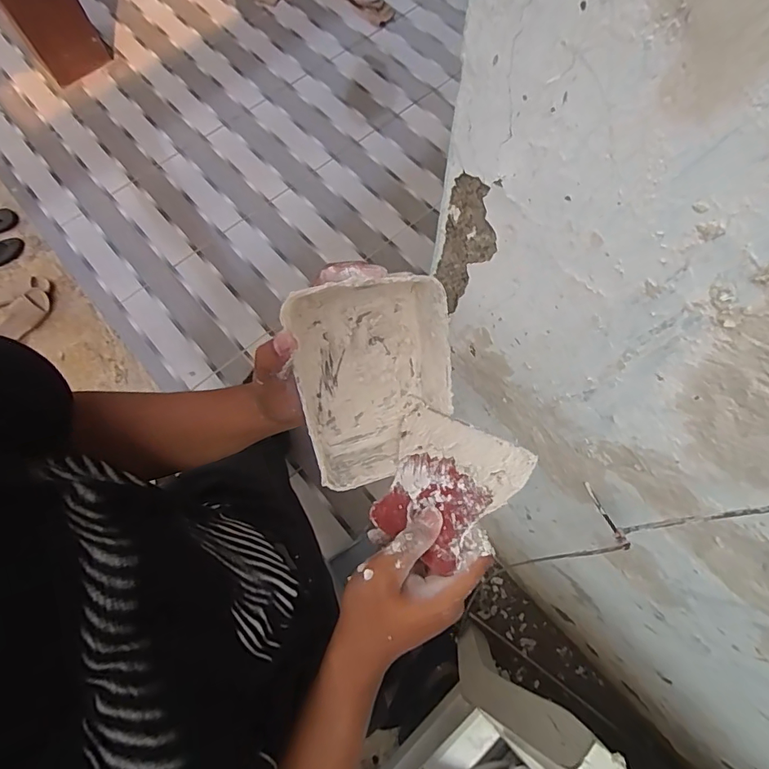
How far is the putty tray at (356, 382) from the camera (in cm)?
36.2
